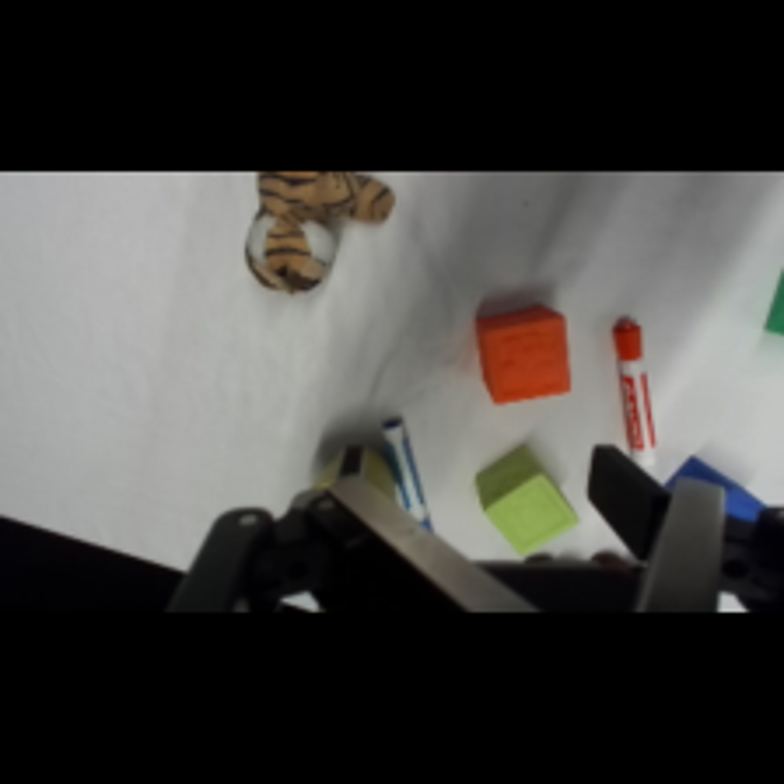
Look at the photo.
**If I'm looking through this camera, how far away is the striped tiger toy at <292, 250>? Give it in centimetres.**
Approximately 28.3cm.

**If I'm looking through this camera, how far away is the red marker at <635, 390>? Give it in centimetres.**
Approximately 34.0cm.

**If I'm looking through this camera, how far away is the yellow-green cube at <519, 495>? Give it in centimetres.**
Approximately 33.3cm.

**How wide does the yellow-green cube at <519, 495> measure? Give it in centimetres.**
Close to 5.3cm.

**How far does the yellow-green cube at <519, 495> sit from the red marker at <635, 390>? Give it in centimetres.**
Somewhere around 12.6cm.

